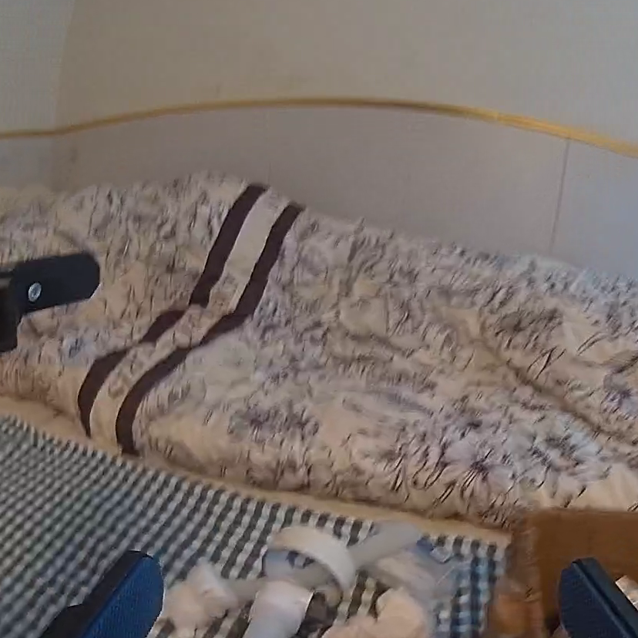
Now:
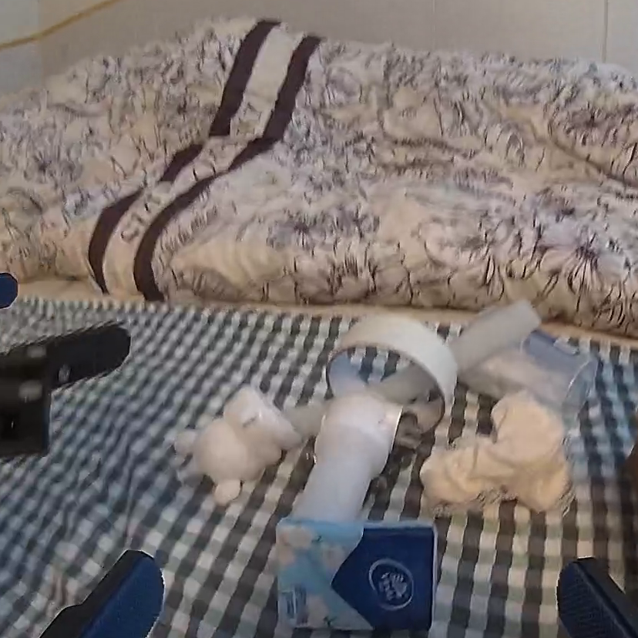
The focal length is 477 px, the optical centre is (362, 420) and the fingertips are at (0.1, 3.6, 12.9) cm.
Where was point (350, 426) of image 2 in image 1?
[273, 604]
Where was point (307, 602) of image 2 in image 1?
out of view
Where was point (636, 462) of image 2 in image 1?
out of view
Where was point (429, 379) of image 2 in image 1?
[333, 576]
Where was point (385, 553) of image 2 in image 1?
out of view
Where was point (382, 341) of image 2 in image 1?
[301, 548]
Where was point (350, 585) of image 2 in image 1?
out of view
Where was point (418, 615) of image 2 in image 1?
out of view
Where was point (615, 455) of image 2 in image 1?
[472, 633]
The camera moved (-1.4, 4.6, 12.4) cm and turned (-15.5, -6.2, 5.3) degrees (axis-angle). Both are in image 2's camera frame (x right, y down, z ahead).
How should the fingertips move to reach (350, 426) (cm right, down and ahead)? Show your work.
Match in image 1: (273, 604)
Lens distortion: too large to triangulate
Depth ≈ 26.5 cm
Right of the camera = (x − centre x) × depth ÷ focal length = (350 − 362) × 26.5 ÷ 477 = -0.7 cm
Down from the camera = (y − centre y) × depth ÷ focal length = (426 − 420) × 26.5 ÷ 477 = 0.3 cm
From the fingertips = (right, down, depth) − fingertips = (-0.7, 0.3, 26.5) − (0.1, 3.6, 12.9) = (-0.8, -3.3, 13.6) cm
Would the fingertips close on that exact spot? no
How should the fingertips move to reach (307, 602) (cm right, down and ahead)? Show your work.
Match in image 1: out of view, so can't triangulate
Depth ≈ 20.5 cm
Right of the camera ≈ -2.5 cm
Down from the camera ≈ 8.3 cm
From the fingertips = (right, down, depth) − fingertips = (-2.5, 8.3, 20.5) − (0.1, 3.6, 12.9) = (-2.6, 4.7, 7.6) cm
Would the fingertips close on that exact spot? no
